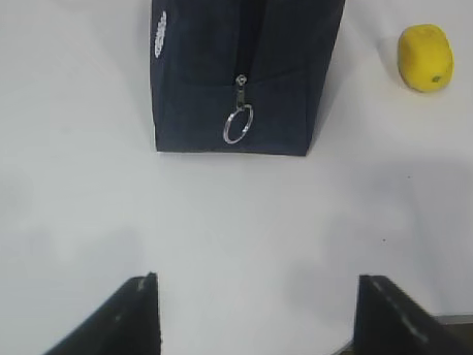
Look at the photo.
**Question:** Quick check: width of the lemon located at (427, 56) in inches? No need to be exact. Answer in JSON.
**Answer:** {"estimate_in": 2}

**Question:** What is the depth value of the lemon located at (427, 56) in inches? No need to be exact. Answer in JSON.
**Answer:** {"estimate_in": 18}

